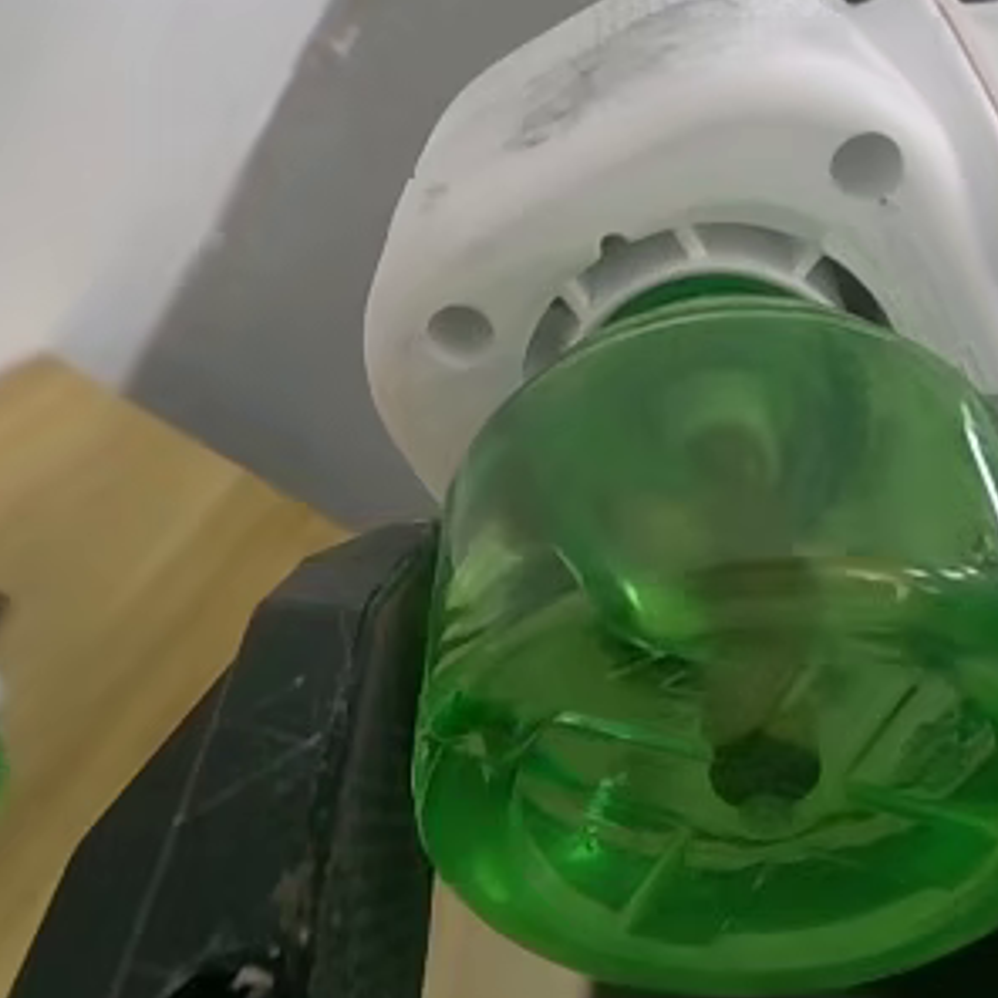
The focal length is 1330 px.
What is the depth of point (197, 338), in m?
0.739
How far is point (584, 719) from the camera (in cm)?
7.6
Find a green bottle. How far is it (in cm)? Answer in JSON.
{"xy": [770, 733], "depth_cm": 7.6}
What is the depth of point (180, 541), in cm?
50.9
